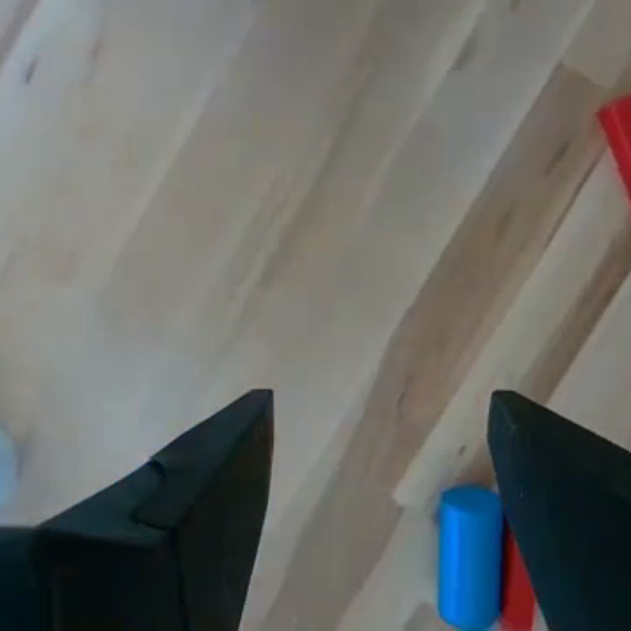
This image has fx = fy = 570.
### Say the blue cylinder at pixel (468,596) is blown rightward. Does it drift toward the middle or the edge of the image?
the edge

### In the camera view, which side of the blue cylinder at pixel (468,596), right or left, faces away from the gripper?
right

